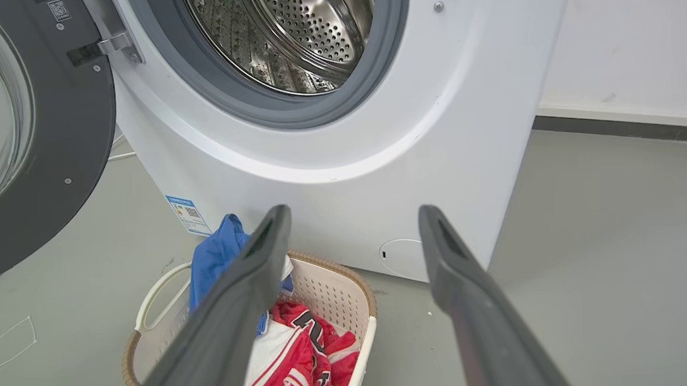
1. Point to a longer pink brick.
longer pink brick not visible
2. What's the depth to the wall in m? No need to be exact.
0.70
3. how far apart point 612,127 and point 563,266
[m] No need to be exact.
0.50
